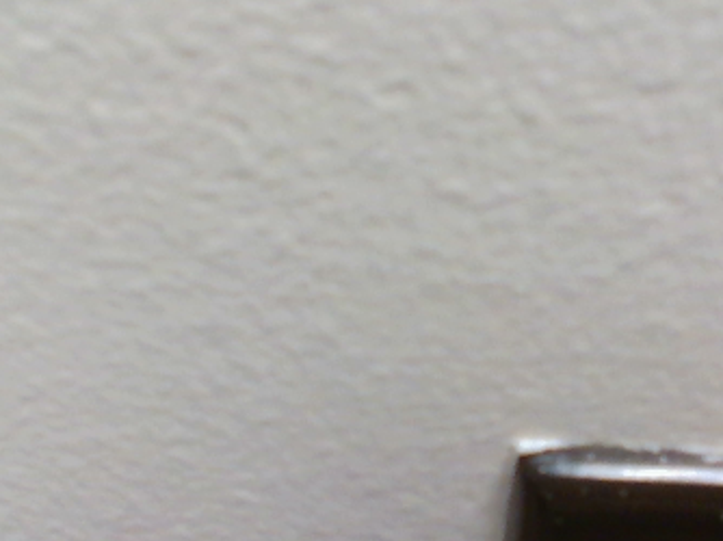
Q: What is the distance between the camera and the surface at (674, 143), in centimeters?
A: The depth is 9.8 cm.
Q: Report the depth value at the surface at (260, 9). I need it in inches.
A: About 3.7 in from the camera.
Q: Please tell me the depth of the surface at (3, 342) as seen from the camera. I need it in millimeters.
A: 119 mm.
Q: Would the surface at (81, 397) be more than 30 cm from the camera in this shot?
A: no
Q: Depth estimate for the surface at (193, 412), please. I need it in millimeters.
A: 124 mm or so.
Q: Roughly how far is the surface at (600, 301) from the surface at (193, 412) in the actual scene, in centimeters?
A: About 4.0 cm apart.
